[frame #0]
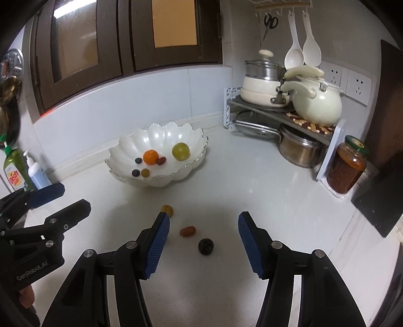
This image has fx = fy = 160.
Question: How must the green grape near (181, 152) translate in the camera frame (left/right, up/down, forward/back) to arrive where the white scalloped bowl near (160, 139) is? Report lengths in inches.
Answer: left by 3.4, up by 2.4, forward by 3.5

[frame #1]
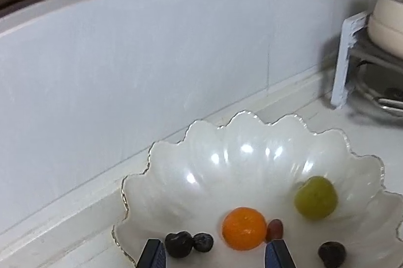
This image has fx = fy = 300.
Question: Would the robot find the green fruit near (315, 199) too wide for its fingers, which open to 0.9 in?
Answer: yes

